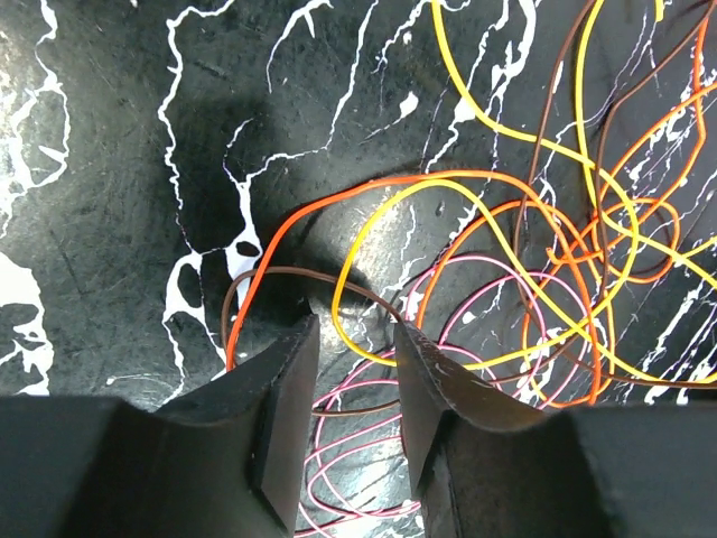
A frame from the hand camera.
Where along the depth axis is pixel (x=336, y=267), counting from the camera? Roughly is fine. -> The depth is 15cm.
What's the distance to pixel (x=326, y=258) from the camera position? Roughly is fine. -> I'd estimate 14cm.
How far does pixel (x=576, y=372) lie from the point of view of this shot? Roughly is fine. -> 23cm or so.
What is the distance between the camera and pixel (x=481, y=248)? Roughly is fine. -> Somewhere near 17cm.
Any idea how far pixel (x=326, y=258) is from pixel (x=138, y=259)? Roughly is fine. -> 6cm or so.
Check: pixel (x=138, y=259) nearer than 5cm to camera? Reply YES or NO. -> NO
